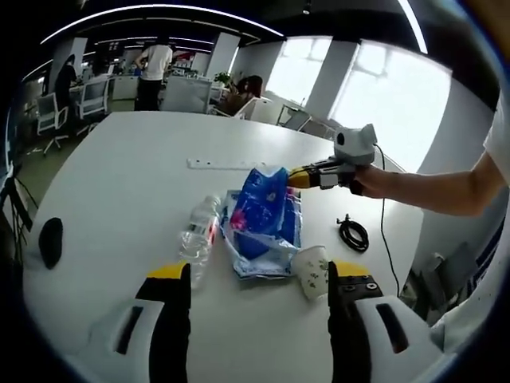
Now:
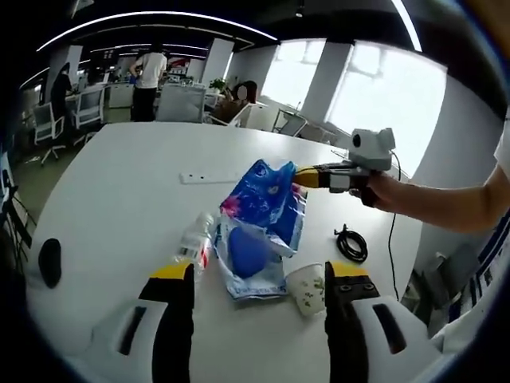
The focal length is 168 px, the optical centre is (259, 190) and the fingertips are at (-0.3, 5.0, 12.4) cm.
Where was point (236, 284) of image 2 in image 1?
[242, 263]
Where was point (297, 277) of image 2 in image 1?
[303, 257]
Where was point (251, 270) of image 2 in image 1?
[257, 251]
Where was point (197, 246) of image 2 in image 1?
[205, 223]
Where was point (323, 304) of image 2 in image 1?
[327, 294]
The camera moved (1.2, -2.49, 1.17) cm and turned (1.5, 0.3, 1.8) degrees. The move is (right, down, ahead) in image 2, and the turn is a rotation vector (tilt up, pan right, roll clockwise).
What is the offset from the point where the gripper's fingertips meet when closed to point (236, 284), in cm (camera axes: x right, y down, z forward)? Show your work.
In image 1: (242, 263)
Lens distortion: too large to triangulate
Depth by eye ≈ 23.7 cm
Right of the camera ≈ -3.7 cm
Down from the camera ≈ 15.0 cm
Offset = (right, down, depth) − fingertips = (-3.7, 15.0, 23.7) − (-0.3, 5.0, 12.4) = (-3.4, 10.0, 11.3) cm
If I closed now, would that point be between the fingertips? no
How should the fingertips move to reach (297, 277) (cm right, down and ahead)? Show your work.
In image 1: (303, 257)
Lens distortion: too large to triangulate
Depth by eye ≈ 24.3 cm
Right of the camera ≈ 6.2 cm
Down from the camera ≈ 14.2 cm
Offset = (right, down, depth) − fingertips = (6.2, 14.2, 24.3) − (-0.3, 5.0, 12.4) = (6.5, 9.2, 11.9) cm
If I closed now, would that point be between the fingertips? no
